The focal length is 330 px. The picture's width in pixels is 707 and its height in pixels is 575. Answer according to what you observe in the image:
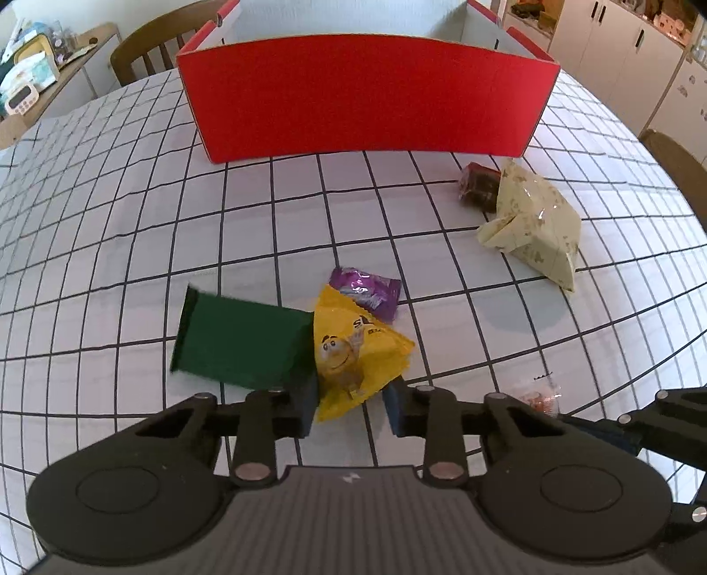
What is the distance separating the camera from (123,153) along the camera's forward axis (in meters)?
0.266

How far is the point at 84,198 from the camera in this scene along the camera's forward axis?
0.784ft

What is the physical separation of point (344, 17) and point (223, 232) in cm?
30.4

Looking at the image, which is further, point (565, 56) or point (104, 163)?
point (565, 56)

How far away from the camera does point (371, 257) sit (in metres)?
0.209

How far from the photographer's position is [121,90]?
0.343 m

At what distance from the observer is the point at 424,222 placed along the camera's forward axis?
22.2 cm

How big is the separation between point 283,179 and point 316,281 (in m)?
0.095

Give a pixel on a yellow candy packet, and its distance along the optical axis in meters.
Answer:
(353, 349), 0.138 meters

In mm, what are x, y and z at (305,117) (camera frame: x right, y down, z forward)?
(-33, -129, 217)

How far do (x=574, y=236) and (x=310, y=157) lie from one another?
20.6 cm

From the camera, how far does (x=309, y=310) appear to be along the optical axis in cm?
19.1

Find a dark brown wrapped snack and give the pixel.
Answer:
[477,185]

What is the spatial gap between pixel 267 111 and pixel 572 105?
1.381 ft

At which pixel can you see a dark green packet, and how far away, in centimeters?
(238, 340), 17.4 centimeters

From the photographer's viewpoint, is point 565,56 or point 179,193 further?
point 565,56

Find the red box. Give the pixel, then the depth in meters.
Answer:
(362, 97), 0.203 meters

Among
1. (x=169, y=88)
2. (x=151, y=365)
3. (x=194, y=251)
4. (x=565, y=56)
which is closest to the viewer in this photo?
(x=151, y=365)

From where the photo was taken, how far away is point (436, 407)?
9.1cm

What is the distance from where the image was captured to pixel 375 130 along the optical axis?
0.234 metres

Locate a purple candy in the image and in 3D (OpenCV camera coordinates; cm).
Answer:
(367, 287), at (1.0, -0.4, 18.8)

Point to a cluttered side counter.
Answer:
(35, 79)

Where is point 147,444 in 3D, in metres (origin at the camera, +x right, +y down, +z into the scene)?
(-0.048, 0.036, 0.062)
